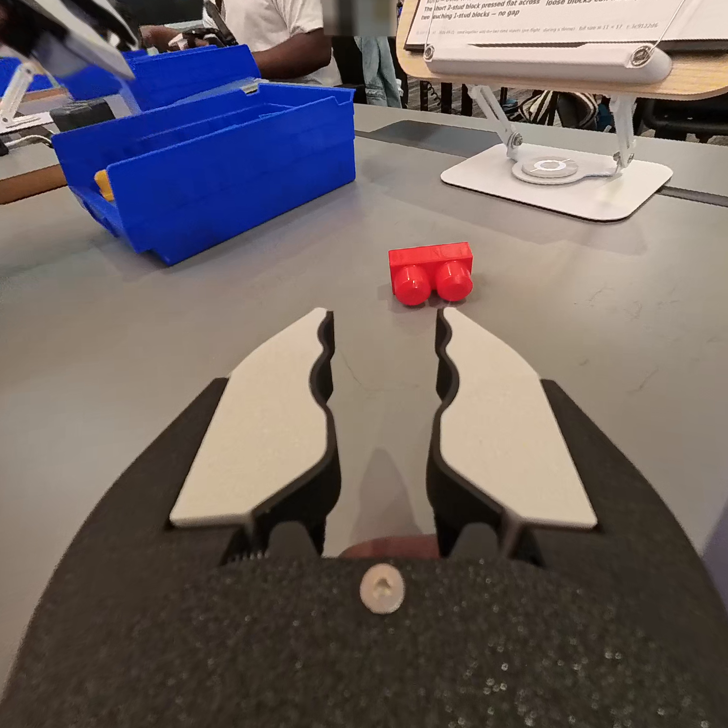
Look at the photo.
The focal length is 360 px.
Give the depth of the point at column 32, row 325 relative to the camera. 34 centimeters
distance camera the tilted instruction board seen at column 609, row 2 23 centimeters
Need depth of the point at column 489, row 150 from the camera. 48 centimeters
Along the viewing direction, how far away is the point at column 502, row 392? 9 centimeters
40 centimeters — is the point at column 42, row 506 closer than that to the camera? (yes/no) yes
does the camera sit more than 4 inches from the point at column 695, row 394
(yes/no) yes
